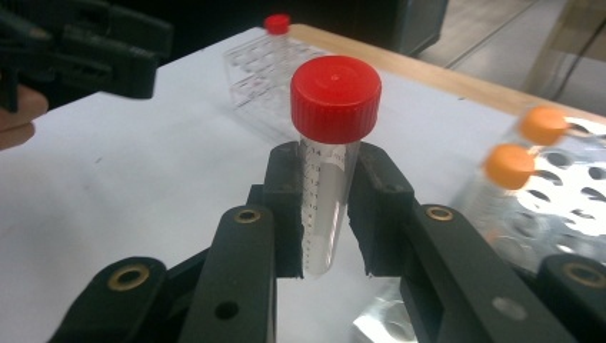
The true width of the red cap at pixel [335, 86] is 17 millimetres.
